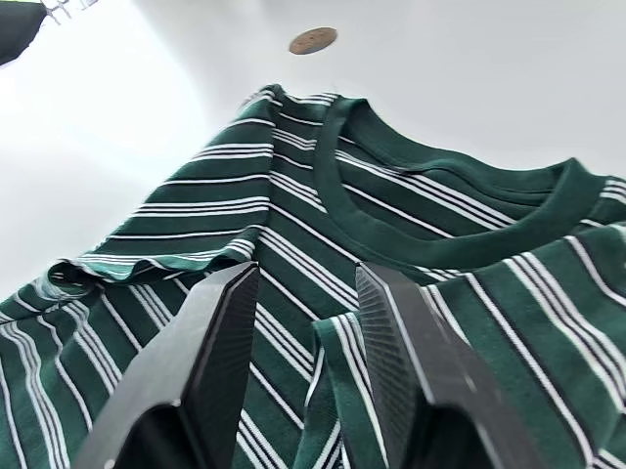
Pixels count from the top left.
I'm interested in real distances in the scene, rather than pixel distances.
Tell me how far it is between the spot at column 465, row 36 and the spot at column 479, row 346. 258 millimeters
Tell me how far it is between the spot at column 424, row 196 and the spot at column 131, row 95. 348 millimeters
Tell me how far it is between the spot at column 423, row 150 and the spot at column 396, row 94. 72 millimeters
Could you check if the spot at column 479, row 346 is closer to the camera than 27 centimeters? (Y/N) Y
